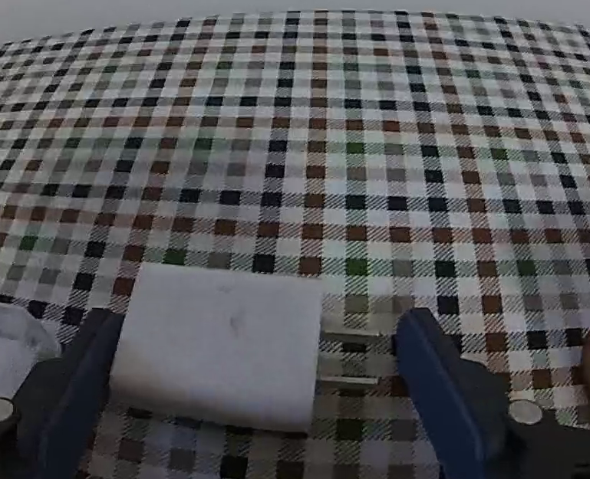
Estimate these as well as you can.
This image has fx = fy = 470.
distance camera to the point at column 398, row 58 - 22.2 centimeters
sensor-to-point at column 106, row 139 distance - 19.7 centimeters
greater camera distance (the point at column 60, row 178, the point at column 2, row 84) - the point at column 2, row 84
